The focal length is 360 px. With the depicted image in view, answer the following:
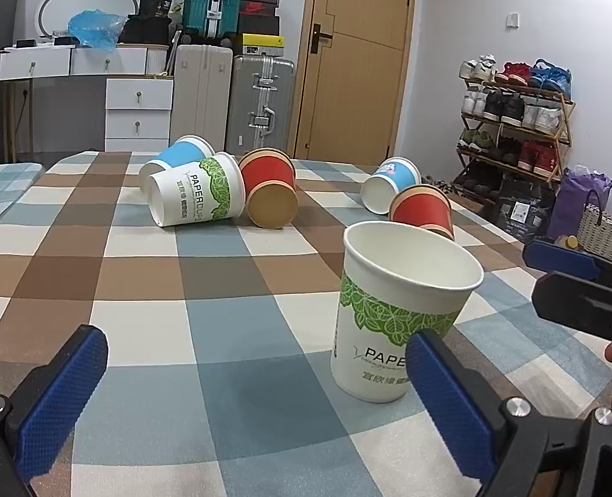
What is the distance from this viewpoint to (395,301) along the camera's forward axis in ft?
0.552

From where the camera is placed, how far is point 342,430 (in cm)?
19.0

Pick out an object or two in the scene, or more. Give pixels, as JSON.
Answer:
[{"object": "green leaf band", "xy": [394, 314]}]

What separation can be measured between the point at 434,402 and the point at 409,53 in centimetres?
394.6

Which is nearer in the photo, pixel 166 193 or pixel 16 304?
pixel 16 304

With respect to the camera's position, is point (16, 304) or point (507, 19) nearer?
point (16, 304)

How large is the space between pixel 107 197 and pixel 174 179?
14.7 cm

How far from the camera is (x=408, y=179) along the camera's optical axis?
553mm

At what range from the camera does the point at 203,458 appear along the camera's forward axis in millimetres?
155

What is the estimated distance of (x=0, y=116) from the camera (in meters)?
1.690

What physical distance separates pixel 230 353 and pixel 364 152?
3.538 metres

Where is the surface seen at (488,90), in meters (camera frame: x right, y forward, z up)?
(1.456, 2.329, 1.175)

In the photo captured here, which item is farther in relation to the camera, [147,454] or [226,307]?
[226,307]

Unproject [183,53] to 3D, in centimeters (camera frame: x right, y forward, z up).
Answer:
(-63.2, 163.8, 104.4)

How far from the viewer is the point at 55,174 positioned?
487 mm

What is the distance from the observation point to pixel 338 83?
3.116 meters

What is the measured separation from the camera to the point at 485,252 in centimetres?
49.6

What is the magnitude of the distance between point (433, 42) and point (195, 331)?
12.651ft
